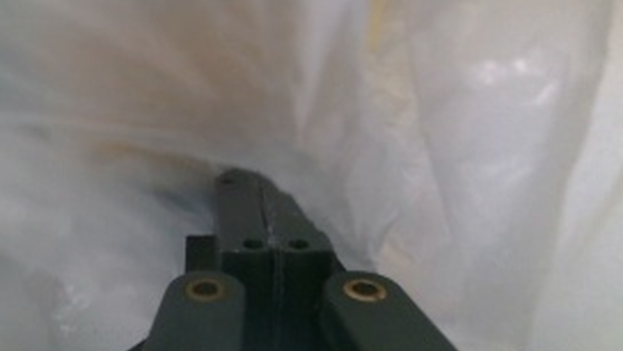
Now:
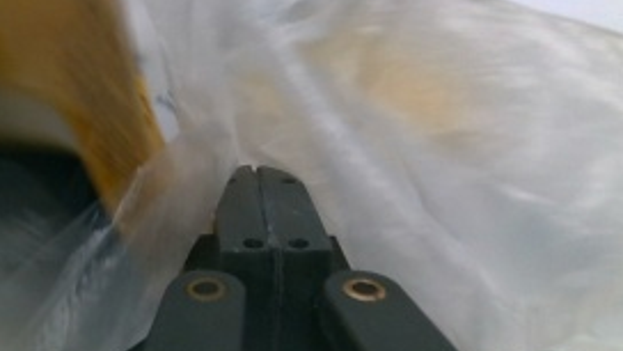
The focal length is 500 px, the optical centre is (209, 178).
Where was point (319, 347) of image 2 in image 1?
on the gripper
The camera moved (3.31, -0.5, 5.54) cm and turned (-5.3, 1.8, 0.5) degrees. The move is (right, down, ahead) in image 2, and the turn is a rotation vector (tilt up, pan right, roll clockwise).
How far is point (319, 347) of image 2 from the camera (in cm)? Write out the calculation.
Match in image 1: it moves with the camera, so can't triangulate
Depth by eye ≈ 7.5 cm
